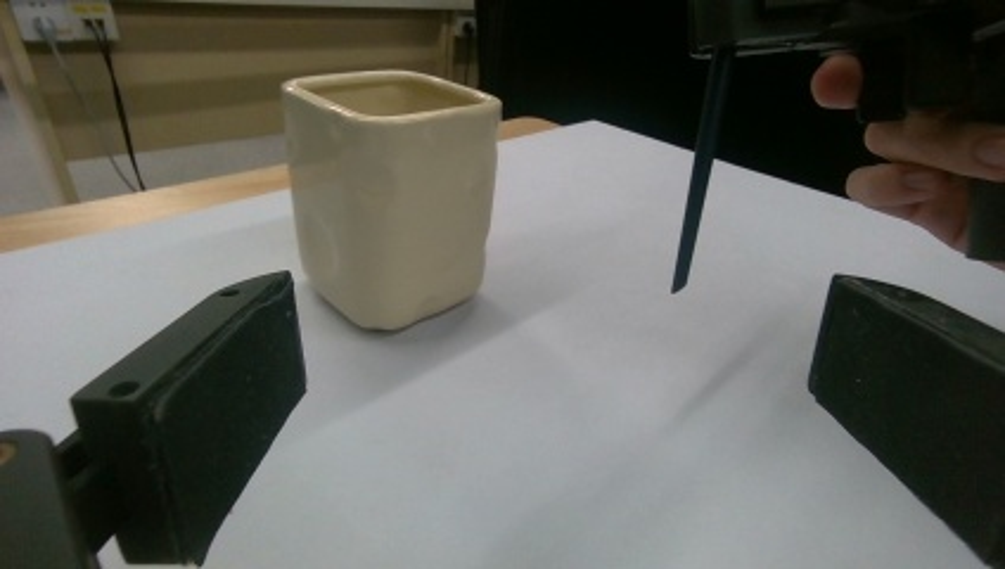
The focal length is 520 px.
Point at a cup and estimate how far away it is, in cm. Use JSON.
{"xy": [392, 131], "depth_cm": 19.8}
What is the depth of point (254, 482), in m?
0.18
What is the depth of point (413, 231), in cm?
22.6
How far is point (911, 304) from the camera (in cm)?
7.7
